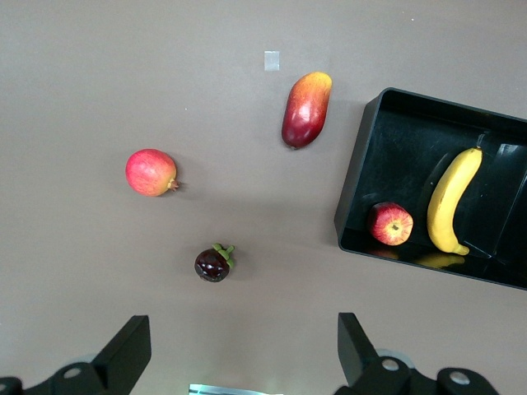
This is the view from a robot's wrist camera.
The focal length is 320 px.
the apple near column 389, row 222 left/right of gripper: right
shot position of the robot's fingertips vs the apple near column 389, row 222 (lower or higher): lower
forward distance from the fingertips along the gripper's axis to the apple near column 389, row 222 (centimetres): 34.4
